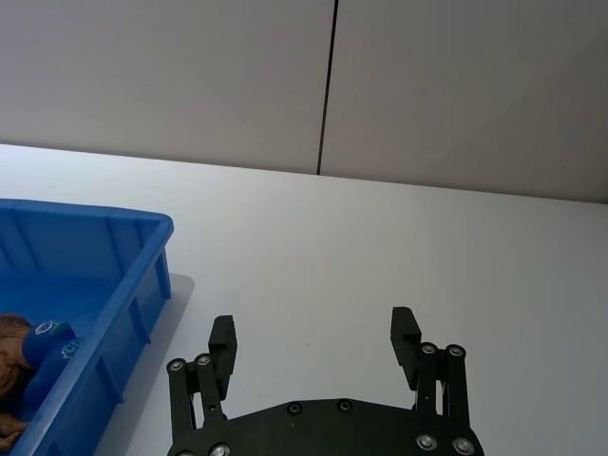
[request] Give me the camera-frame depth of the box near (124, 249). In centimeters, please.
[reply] 31.0 cm.
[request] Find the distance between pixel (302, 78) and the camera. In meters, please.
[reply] About 0.464 m.
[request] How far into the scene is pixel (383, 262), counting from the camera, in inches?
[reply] Close to 15.0 in.
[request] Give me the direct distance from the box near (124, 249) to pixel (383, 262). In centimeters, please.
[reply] Roughly 24.1 cm.
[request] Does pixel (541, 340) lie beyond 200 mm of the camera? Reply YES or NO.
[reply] YES
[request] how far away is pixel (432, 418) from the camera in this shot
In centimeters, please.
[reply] Its depth is about 10.9 cm.
